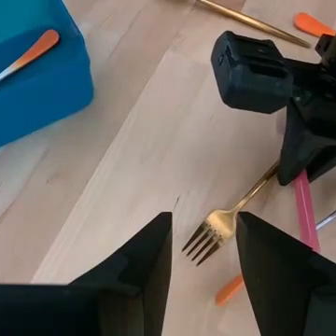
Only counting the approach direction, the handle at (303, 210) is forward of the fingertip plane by 0.104 m.
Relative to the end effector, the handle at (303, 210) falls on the right.
